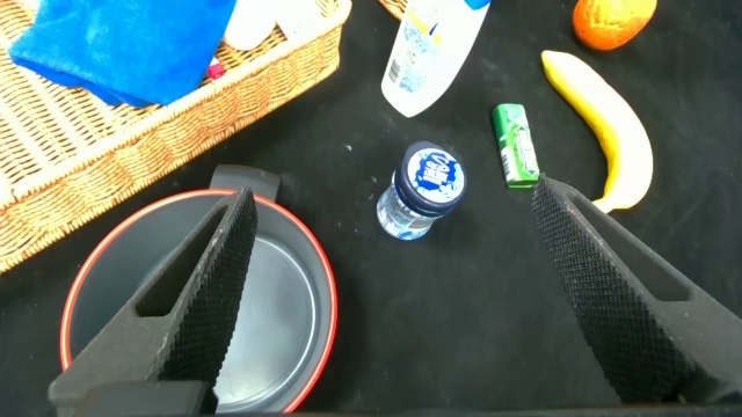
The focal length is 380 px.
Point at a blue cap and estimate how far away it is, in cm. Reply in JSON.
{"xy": [429, 175], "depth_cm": 24.8}
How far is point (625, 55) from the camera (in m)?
0.444
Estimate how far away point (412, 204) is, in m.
0.253
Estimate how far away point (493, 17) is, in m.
0.429
